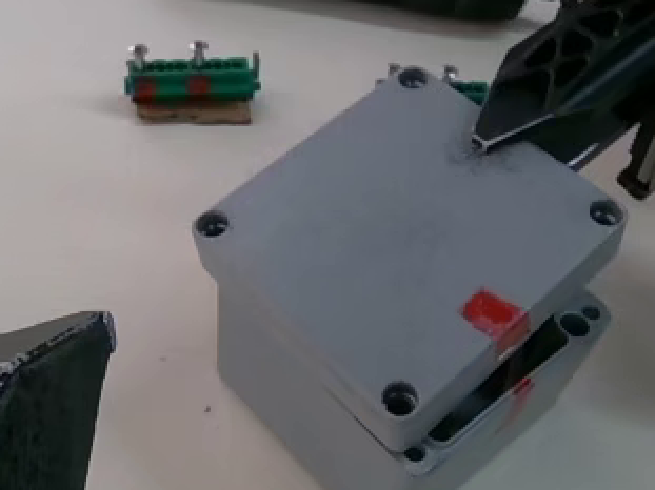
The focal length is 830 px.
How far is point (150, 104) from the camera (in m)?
0.29
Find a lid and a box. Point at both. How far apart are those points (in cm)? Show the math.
Lid: at (409, 238), depth ~ 18.5 cm
Box: at (365, 427), depth ~ 17.4 cm
Gap in the image plane ~ 4.1 cm
Depth gap = 18.5 - 17.4 = 1.1 cm
Total distance = sqrt(gap in the image plane**2 + depth gap**2) = sqrt(4.1**2 + 1.1**2) = 4.2 cm
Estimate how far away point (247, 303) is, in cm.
18.4
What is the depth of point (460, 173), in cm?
19.5
